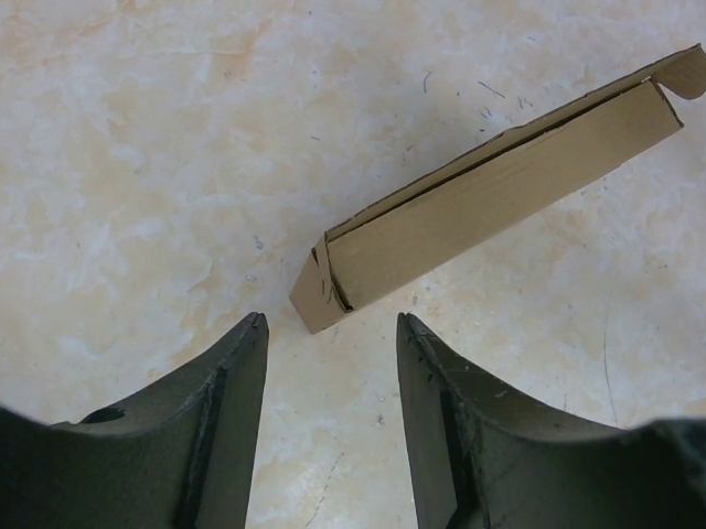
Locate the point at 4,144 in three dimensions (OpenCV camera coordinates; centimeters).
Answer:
(-23.9, -8.2, 31.3)

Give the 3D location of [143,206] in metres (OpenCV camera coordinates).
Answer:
(-0.144, -0.040, 0.320)

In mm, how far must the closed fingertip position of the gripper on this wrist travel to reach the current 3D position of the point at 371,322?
182

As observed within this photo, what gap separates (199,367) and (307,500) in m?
0.23

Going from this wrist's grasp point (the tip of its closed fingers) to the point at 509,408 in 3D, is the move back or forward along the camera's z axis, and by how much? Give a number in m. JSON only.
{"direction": "back", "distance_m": 0.070}

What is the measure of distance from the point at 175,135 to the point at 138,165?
35 millimetres

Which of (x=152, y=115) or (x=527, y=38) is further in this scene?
(x=527, y=38)

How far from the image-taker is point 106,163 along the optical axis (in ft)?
1.06

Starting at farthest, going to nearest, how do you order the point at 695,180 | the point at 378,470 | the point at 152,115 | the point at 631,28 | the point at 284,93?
the point at 631,28 → the point at 695,180 → the point at 284,93 → the point at 152,115 → the point at 378,470

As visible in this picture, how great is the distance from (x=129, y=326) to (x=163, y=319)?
0.86 inches

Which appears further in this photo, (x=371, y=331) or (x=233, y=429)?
(x=371, y=331)

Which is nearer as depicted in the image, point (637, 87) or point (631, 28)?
point (637, 87)

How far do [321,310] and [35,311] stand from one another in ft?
0.64

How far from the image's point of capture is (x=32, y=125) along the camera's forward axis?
31.9 cm

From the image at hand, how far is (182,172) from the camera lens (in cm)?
33.0

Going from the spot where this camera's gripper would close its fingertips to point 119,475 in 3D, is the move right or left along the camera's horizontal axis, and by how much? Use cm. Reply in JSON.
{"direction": "left", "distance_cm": 1.7}

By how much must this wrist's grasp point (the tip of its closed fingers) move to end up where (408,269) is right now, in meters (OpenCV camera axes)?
(0.030, -0.017, 0.053)

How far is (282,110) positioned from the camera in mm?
354

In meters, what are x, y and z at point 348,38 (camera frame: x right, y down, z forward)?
(-0.004, -0.181, 0.378)

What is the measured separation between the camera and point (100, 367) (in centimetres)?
29.2

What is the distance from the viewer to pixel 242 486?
0.346ft

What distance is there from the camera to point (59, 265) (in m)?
0.30

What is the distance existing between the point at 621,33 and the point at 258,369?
46.1 centimetres

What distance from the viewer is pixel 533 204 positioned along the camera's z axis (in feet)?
0.72

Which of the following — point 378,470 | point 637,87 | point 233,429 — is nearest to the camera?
point 233,429

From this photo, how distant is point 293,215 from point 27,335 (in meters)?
0.19

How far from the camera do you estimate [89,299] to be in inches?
11.82
